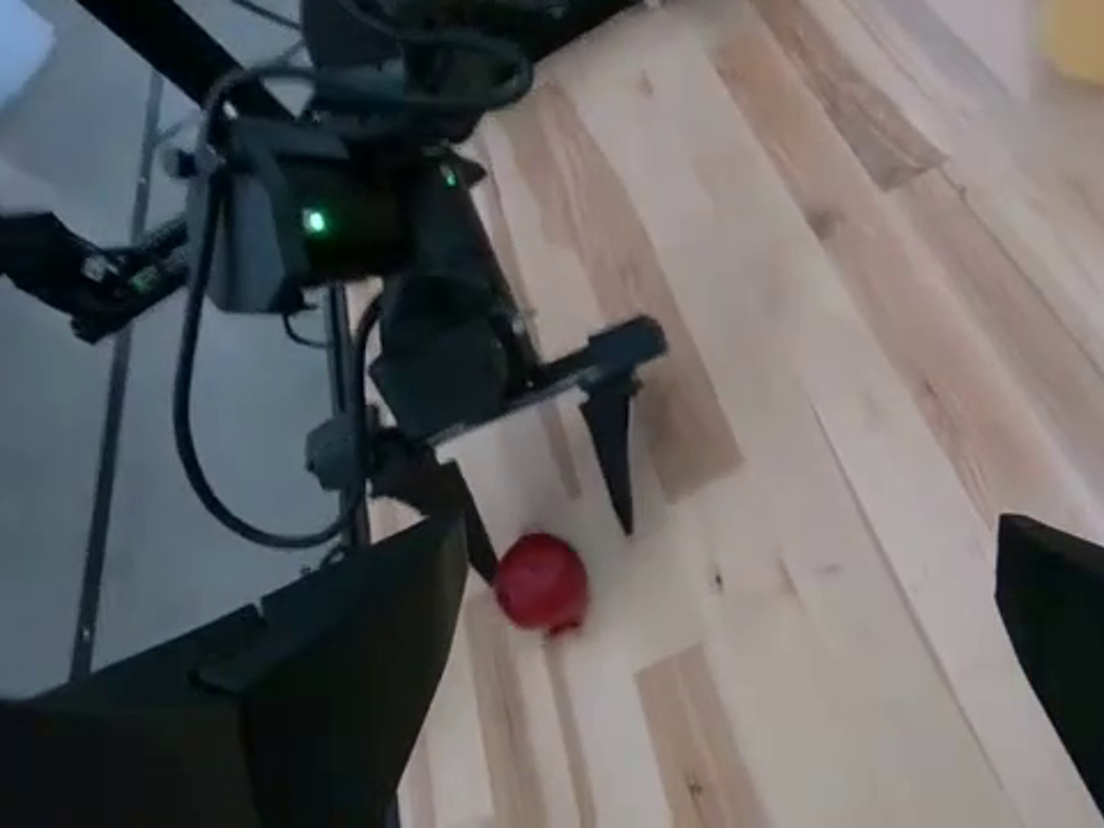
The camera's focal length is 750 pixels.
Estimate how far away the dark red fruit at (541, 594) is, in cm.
36.3
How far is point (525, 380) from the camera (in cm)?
36.6
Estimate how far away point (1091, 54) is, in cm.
37.5
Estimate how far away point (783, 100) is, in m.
0.481
